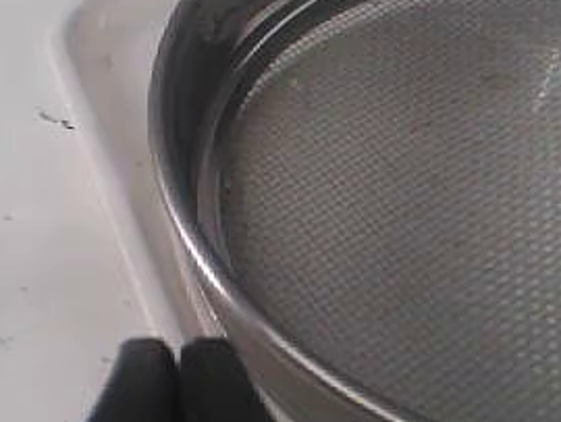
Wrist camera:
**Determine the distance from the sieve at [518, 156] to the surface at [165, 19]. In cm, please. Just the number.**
12.6

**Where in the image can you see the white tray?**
[107, 86]

